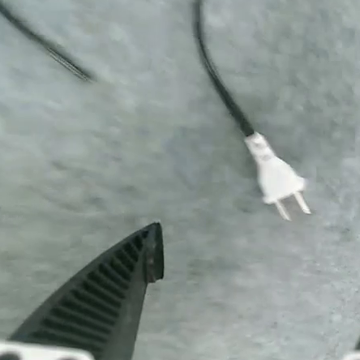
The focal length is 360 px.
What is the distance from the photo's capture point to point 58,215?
0.195 metres

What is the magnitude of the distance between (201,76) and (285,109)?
5.4 centimetres

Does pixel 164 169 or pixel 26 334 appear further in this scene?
pixel 164 169

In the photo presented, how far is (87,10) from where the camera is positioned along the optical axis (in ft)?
0.604

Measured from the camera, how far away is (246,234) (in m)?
0.220

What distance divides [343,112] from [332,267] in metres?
0.100

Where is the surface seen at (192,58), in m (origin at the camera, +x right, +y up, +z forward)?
(0.007, 0.066, 0.198)

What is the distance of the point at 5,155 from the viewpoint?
18.5cm

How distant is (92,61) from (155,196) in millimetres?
78

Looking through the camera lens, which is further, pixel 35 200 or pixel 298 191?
pixel 298 191

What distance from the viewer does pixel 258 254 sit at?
223 mm

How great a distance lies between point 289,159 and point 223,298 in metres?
0.093

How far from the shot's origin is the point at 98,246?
202 mm

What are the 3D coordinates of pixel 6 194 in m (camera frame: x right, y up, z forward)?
(-0.087, -0.007, 0.188)

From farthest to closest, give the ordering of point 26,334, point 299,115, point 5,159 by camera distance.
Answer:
point 299,115, point 5,159, point 26,334

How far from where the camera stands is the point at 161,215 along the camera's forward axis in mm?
207

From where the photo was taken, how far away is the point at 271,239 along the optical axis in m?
0.224

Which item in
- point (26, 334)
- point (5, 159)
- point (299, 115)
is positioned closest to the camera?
point (26, 334)

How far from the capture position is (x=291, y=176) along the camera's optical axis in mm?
212

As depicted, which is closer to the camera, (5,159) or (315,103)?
(5,159)

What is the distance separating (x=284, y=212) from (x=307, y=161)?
0.034 m

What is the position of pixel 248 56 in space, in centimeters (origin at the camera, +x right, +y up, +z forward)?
(3.9, 7.0, 20.4)

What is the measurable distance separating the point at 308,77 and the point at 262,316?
0.493ft
